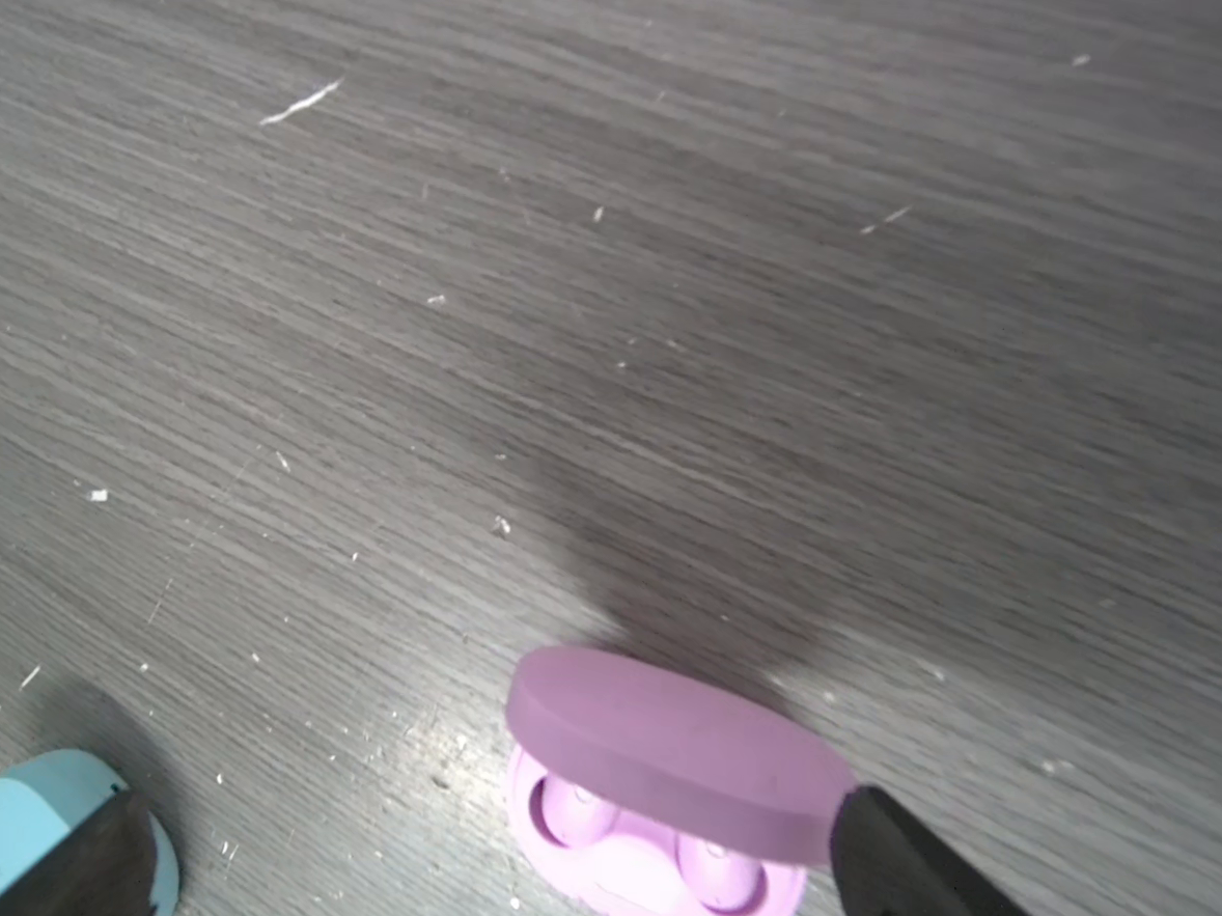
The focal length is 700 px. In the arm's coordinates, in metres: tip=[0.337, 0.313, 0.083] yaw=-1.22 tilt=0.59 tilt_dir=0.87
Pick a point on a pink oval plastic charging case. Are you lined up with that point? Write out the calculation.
Pink oval plastic charging case: at (672, 793)
Where the gripper would land: (547, 767)
Error right in the picture ≈ 0.020 m
Error up in the picture ≈ -0.001 m
Picture right, in the arm's axes = (cos(yaw), sin(yaw)) = (cos(-1.22), sin(-1.22)) = (0.344, -0.939)
Picture up, in the arm's axes = (-sin(yaw), cos(yaw)) = (0.939, 0.344)
Move = error right × picture right + error up × picture up = 0.020 × (0.344, -0.939) + (-0.001) × (0.939, 0.344) = (0.006, -0.019) m
Goal = tip + move = (0.337, 0.313) + (0.006, -0.019) = (0.343, 0.294) m
Distance to move = √(0.006² + (-0.019)²) = 0.01992 m
Lined up (within 0.02 m)? 0.01992 < 0.02, so yes
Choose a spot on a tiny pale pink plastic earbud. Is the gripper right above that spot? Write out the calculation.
Tiny pale pink plastic earbud: at (721, 875)
Where the gripper would land: (547, 767)
Error right in the picture ≈ 0.027 m
Error up in the picture ≈ -0.024 m
Picture right, in the arm's axes = (cos(yaw), sin(yaw)) = (cos(-1.22), sin(-1.22)) = (0.344, -0.939)
Picture up, in the arm's axes = (-sin(yaw), cos(yaw)) = (0.939, 0.344)
Move = error right × picture right + error up × picture up = 0.027 × (0.344, -0.939) + (-0.024) × (0.939, 0.344) = (-0.013, -0.034) m
Goal = tip + move = (0.337, 0.313) + (-0.013, -0.034) = (0.324, 0.279) m
Distance to move = √((-0.013)² + (-0.034)²) = 0.036 m
Lined up (within 0.02 m)? 0.036 ≥ 0.02, so no
